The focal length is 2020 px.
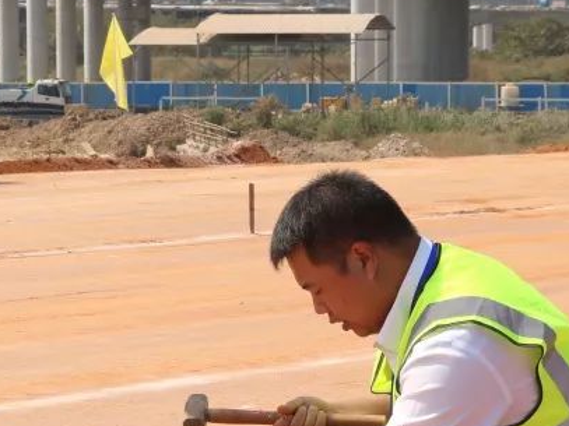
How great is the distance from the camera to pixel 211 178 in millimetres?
23738

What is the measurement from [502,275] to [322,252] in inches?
16.9

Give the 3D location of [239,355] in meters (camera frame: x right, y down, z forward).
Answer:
(-0.24, 0.76, 10.84)

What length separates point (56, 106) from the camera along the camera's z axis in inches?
2221

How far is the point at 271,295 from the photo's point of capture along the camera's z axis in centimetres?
1317

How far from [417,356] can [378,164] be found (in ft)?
68.9

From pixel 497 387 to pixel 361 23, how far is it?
2274 inches

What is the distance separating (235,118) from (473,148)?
42.8ft

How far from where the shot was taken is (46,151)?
44324mm

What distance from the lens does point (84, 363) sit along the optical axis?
1057 cm

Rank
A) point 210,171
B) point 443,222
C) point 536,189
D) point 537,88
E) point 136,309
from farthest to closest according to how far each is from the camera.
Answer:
point 537,88, point 210,171, point 536,189, point 443,222, point 136,309

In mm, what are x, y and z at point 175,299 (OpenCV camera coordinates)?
(-704, 560, 13068)

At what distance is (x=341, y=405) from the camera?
4.89 metres

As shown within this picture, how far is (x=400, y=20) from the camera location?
248 feet

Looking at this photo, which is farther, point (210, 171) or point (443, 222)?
point (210, 171)

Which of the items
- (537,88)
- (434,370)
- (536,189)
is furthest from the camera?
(537,88)

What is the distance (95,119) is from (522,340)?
46036mm

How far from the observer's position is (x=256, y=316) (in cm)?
1226

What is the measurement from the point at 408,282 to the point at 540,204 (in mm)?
15173

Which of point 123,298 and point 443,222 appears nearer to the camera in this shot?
point 123,298

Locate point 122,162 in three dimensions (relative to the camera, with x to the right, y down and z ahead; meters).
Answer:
(-2.32, -0.72, 28.92)

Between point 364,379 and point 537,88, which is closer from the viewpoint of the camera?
point 364,379

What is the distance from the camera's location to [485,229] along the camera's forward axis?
682 inches
